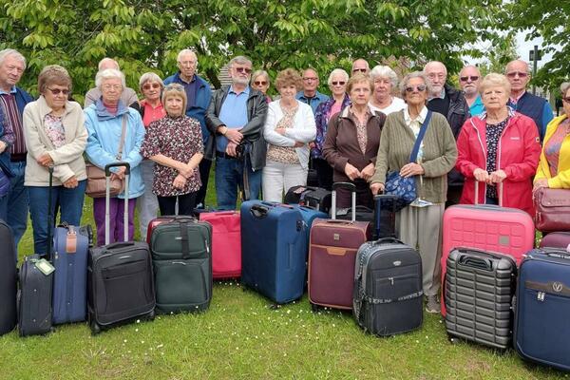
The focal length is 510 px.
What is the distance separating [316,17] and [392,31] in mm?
1455

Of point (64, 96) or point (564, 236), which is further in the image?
point (64, 96)

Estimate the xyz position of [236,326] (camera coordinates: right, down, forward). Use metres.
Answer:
(-0.40, 1.11, 4.18)

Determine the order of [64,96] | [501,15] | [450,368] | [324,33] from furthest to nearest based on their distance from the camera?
[501,15], [324,33], [64,96], [450,368]

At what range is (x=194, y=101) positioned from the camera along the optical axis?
19.4 ft

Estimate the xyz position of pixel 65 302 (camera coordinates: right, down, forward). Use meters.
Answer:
(-1.74, 0.89, 4.07)

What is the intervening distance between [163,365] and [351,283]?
160 centimetres

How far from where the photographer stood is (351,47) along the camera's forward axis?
8.03 meters

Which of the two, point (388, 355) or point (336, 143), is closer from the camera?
point (388, 355)

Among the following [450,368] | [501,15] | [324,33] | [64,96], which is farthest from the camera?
[501,15]

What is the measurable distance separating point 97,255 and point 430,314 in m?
2.80

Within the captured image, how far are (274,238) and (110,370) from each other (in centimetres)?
167

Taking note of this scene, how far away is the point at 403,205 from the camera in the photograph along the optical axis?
4.51 metres

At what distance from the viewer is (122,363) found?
361cm

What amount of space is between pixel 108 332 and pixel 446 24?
680 cm

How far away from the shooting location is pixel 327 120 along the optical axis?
5.78m

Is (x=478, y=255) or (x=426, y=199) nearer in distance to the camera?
(x=478, y=255)

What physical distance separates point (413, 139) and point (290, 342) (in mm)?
2018

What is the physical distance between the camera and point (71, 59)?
23.8ft

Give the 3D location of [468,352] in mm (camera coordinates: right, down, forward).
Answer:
(1338, 1186, 3744)

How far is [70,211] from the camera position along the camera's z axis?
4773mm

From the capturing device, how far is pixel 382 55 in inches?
321

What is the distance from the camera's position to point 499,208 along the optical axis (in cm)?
398
